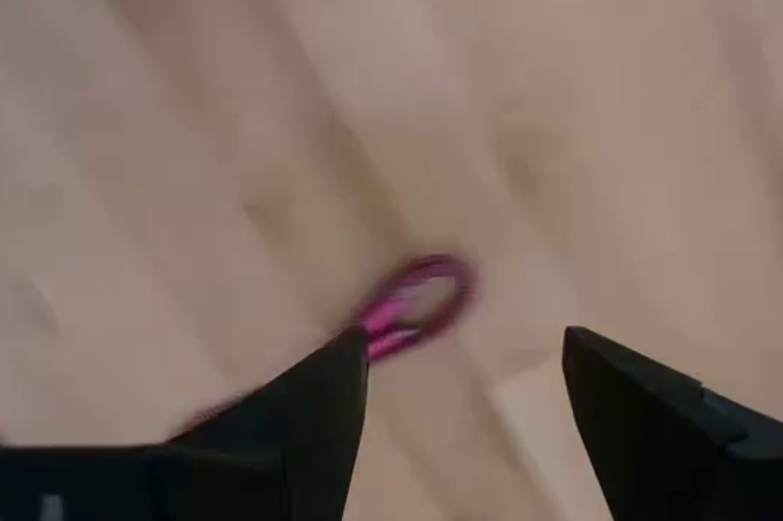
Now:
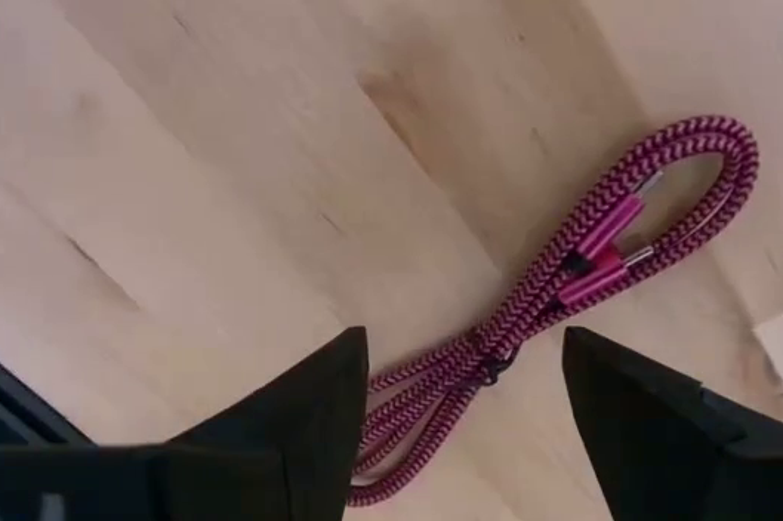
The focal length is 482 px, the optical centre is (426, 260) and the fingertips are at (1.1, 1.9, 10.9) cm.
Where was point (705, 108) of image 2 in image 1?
[454, 239]
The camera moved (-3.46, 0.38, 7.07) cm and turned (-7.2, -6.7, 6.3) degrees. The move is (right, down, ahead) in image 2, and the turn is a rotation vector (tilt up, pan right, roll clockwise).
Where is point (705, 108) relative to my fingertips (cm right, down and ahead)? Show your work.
Match in image 1: (454, 239)
Lens distortion: small
Corrected for the turn = (454, 239) rotated by (7.2, 6.7, -6.3) degrees = (506, 171)
Disparity in x = 506 - 705 = -199 px
Pixels from centre = 506 - 426 = 80 px
Depth = (focal length × move right - pixels from centre × move ahead) / disparity = (482 × (-3.46) - 80 × 7.07) / (-199) = (-1667.72 - 565.6) / (-199) = -2233.32 / (-199) = 11.2 cm
Right of the camera = (x - centre x) × depth / focal length = (705 - 426) × 11.2 / 482 = 6.5 cm
Down from the camera = (y - centre y) × depth / focal length = (108 - 260) × 11.2 / 482 = -3.5 cm
From the fingertips = (right, down, depth) - fingertips = (6.5, -3.5, 11.2) - (1.1, 1.9, 10.9) = (5.4, -5.4, 0.3) cm
If I closed now, would that point be between the fingertips? no
